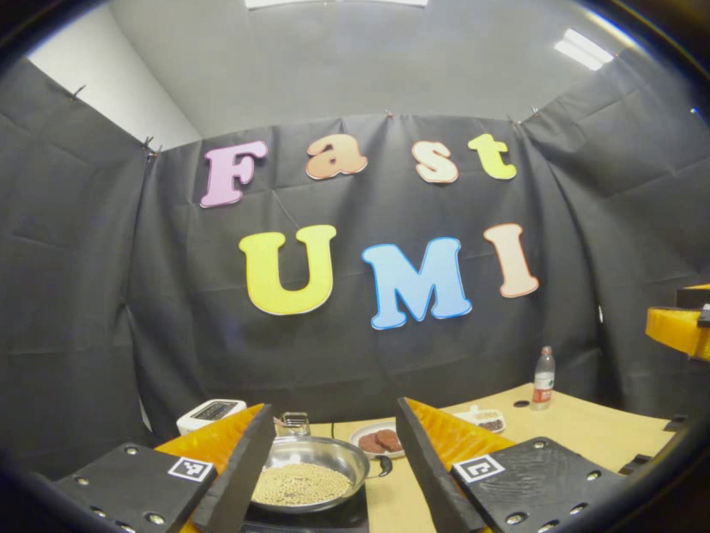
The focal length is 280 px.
Q: Which is closer: the surface at <564, 272>, the white toaster @ <209, 413>? Tell me briefly.
A: The white toaster @ <209, 413> is nearer.
Q: Compute the depth of the steel pot @ <311, 474> in camera coordinates. I need it in inches. Tell me briefly.
A: It's about 17.0 inches away.
Q: From where this photo was taken, how far away is the bottle @ <543, 376>? I need it in inches. Tell me briefly.
A: Somewhere near 24.0 inches.
Q: Let me know the depth of the surface at <287, 290>. I need it in inches. Tell me briefly.
A: I'd estimate 37.7 inches.
Q: Quick one: depth of the surface at <503, 143>? I need it in inches. Tell me briefly.
A: It's about 49.4 inches away.
